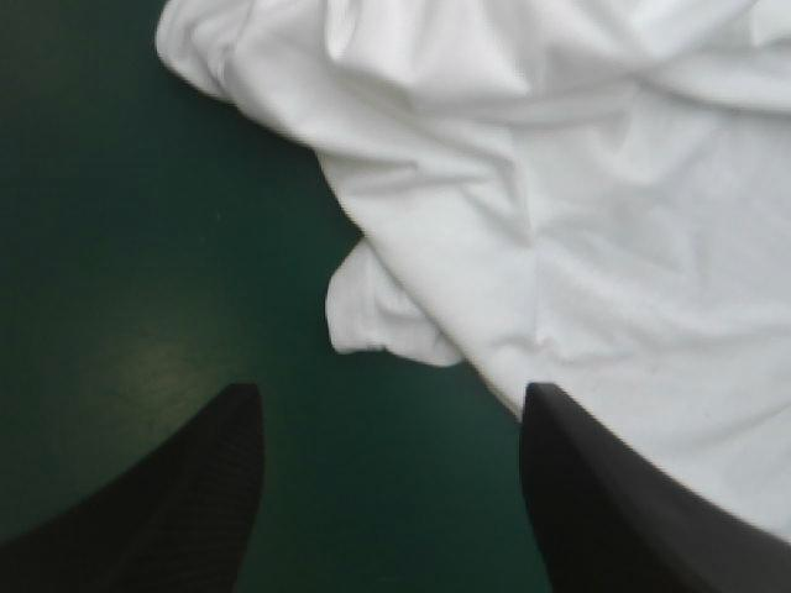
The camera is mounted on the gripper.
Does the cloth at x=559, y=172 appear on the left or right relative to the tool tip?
Right
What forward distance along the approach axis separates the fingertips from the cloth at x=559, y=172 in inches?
6.6 in
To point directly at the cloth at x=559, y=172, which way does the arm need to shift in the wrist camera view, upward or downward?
Up
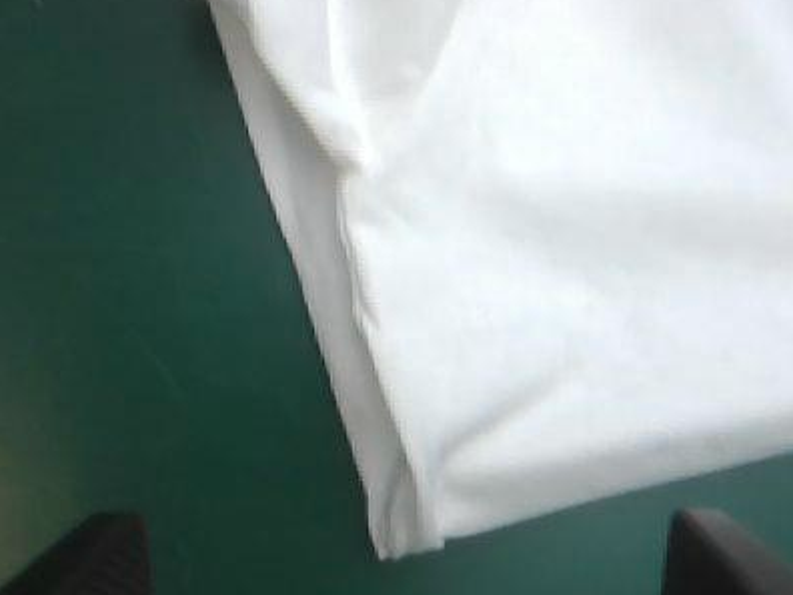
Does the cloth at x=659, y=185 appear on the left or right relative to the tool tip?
Right
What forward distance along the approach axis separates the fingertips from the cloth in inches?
5.7 in
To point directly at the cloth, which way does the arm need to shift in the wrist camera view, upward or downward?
Up
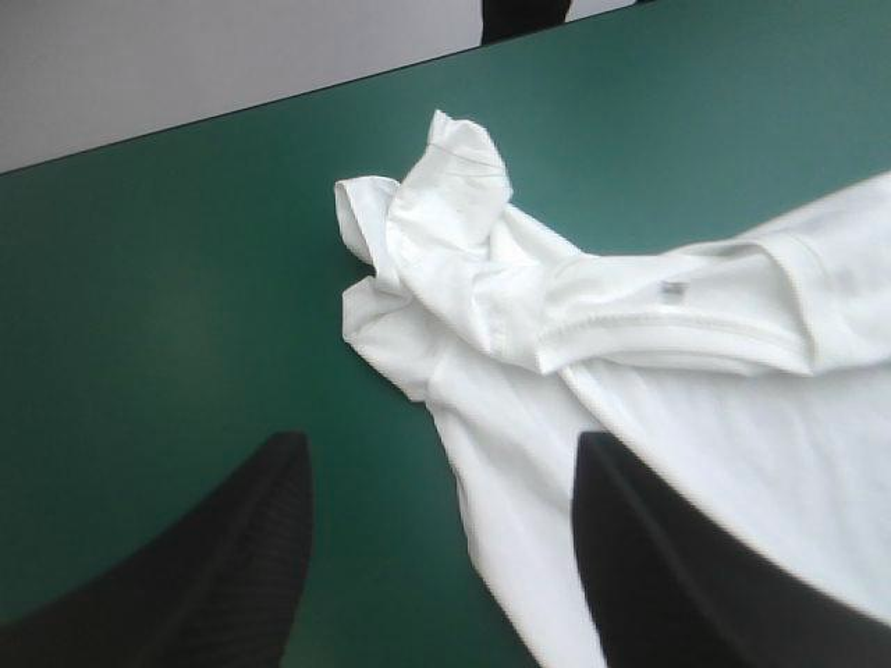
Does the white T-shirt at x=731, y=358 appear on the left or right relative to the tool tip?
Right
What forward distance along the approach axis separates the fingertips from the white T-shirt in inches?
9.7 in
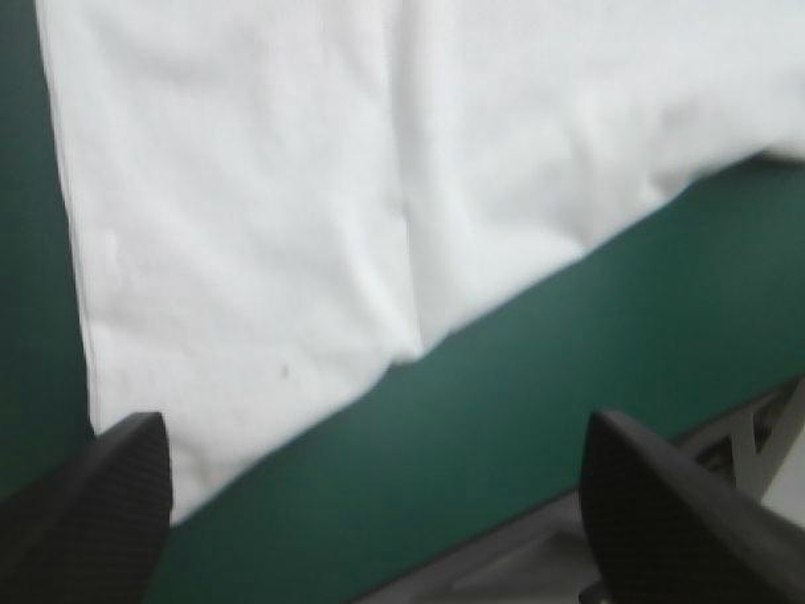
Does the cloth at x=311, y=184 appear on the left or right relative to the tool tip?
Left
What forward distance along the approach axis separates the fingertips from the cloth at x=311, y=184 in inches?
6.4 in
